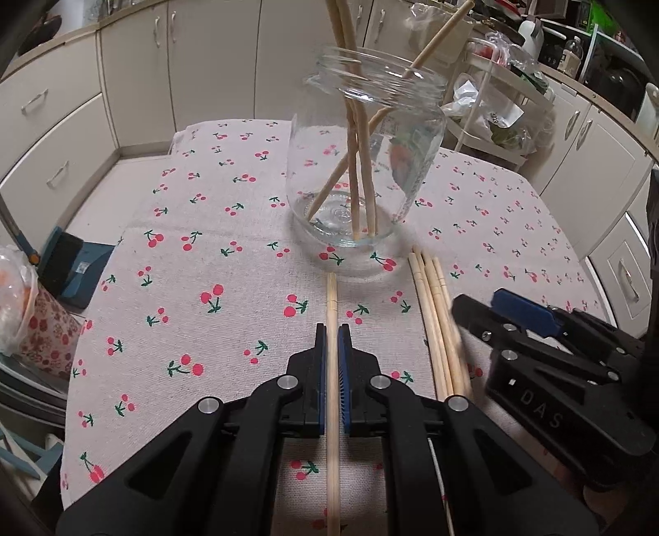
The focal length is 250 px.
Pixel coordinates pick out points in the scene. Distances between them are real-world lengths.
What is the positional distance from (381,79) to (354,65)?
0.014 metres

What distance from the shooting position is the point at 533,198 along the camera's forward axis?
0.894 ft

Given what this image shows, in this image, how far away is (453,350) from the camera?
0.407 feet

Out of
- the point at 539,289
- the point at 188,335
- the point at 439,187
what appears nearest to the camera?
the point at 188,335

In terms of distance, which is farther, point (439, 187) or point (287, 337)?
point (439, 187)

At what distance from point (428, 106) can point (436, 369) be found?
0.438 feet

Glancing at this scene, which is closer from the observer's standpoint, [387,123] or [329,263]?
[387,123]

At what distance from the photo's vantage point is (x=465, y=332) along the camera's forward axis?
0.136 metres

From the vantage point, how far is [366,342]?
13.1 cm

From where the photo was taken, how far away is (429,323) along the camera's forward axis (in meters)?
0.136

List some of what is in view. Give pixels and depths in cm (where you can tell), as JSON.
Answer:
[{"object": "blue dustpan", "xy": [70, 268]}, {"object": "clear glass jar", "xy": [363, 165]}, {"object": "cherry-print tablecloth", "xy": [214, 256], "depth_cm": 15.2}, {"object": "filled bag", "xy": [25, 313]}]

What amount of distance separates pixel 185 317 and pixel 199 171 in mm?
144

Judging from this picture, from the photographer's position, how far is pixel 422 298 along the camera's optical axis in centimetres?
14.6

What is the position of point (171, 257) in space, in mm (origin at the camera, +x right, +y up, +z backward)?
(-103, 8, -146)

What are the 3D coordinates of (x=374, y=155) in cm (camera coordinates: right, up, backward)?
(2.2, 5.4, -11.1)

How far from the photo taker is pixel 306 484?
0.288ft

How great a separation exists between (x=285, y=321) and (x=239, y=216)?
0.286 feet

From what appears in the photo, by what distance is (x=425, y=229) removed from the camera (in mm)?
181
